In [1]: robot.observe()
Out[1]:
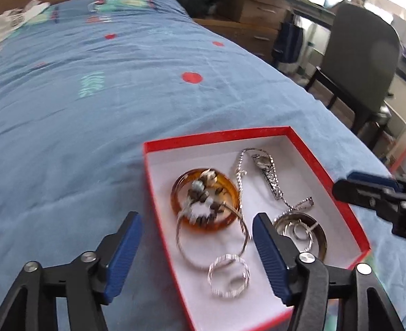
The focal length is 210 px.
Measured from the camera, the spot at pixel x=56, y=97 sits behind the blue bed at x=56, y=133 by 57 mm.
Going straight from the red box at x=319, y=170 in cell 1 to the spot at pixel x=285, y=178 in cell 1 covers 48 mm.
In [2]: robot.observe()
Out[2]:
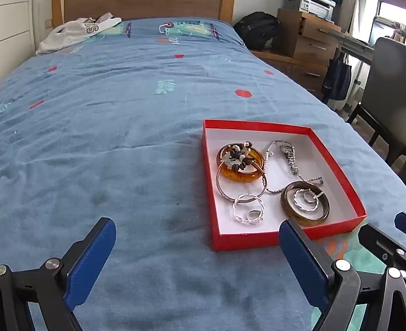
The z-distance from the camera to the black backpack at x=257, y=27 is 1348 mm.
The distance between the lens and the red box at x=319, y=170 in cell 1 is 239 mm.
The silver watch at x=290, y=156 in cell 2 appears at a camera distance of 338 mm.
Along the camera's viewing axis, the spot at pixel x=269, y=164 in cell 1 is 261 mm out.
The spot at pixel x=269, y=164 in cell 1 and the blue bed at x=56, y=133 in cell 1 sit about 296 mm from each other.
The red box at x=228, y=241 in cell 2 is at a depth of 195 mm.
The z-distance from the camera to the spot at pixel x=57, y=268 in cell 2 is 62 mm.
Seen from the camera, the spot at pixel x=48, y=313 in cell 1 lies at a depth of 46 mm.
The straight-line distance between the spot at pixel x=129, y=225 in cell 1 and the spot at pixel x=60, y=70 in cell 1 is 466 mm.
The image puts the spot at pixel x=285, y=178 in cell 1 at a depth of 264 mm.
